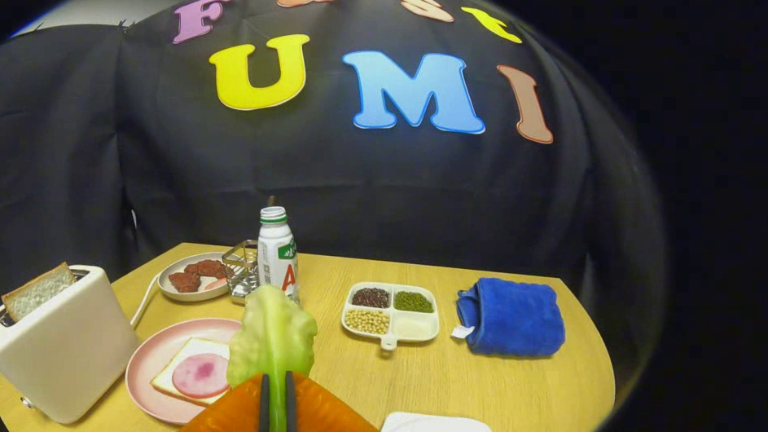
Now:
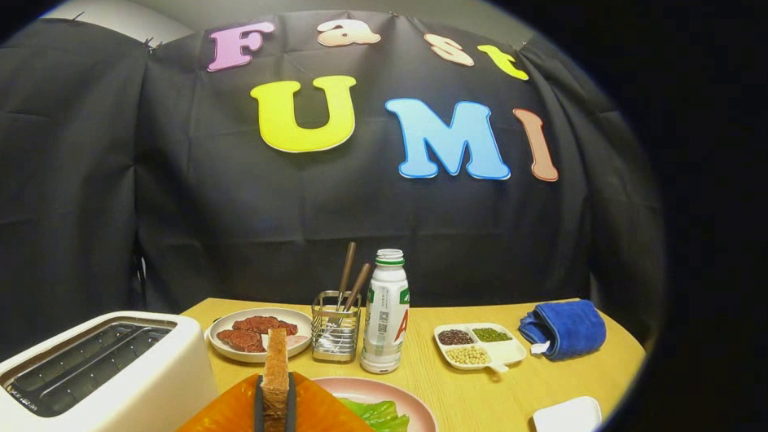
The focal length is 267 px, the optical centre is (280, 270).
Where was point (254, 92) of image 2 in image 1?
[212, 58]
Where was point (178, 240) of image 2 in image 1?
[157, 195]
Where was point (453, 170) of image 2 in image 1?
[414, 121]
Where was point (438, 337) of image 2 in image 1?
[353, 293]
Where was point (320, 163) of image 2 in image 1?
[274, 119]
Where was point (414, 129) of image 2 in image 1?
[372, 80]
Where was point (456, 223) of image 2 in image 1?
[415, 177]
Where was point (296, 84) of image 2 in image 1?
[251, 46]
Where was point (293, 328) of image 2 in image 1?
[229, 272]
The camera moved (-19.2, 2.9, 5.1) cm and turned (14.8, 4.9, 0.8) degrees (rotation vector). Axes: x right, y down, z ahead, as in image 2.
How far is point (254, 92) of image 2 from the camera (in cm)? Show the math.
In image 1: (212, 58)
Lens distortion: too large to triangulate
Estimated depth ≈ 66.0 cm
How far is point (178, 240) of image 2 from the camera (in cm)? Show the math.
In image 1: (157, 195)
Lens distortion: too large to triangulate
Estimated depth ≈ 81.0 cm
